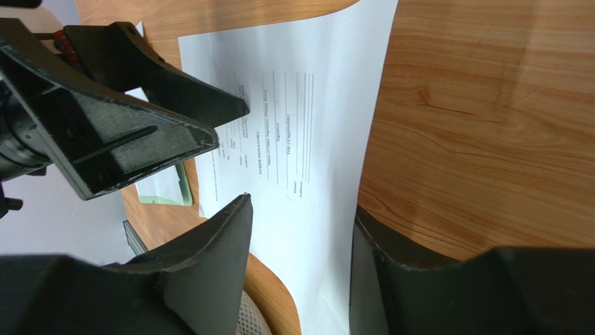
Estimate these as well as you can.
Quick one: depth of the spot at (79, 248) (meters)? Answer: Approximately 0.849 m.
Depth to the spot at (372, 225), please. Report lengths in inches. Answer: Approximately 3.9 in.
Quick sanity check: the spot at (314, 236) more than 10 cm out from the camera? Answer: Yes.
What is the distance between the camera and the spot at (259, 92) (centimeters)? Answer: Approximately 23.1 cm.
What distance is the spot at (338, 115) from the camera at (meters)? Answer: Approximately 0.178 m.
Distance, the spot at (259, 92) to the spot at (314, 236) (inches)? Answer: Approximately 4.6 in.
